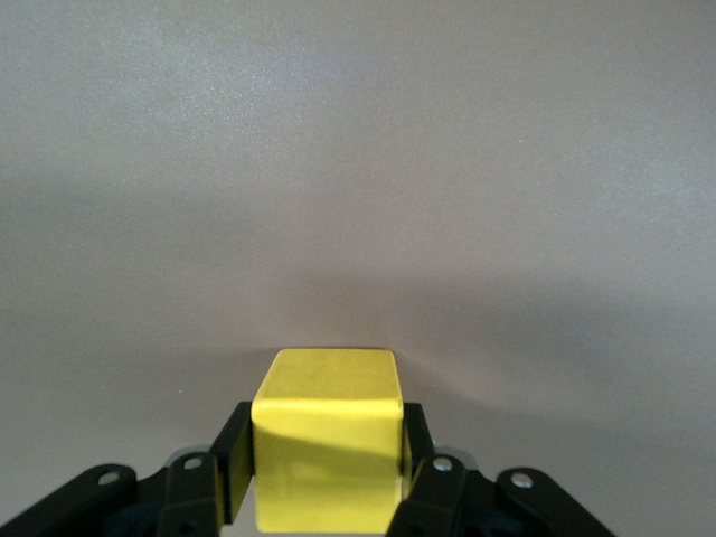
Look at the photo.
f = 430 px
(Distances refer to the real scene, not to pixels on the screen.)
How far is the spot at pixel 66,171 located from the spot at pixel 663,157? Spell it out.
twenty-four centimetres
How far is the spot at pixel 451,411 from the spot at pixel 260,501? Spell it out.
nine centimetres
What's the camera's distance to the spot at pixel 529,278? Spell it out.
eighteen centimetres
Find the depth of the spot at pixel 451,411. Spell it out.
nineteen centimetres
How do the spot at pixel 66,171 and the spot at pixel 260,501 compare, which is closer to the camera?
the spot at pixel 260,501
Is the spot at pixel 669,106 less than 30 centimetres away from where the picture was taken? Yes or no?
yes
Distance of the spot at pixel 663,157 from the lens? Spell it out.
seventeen centimetres
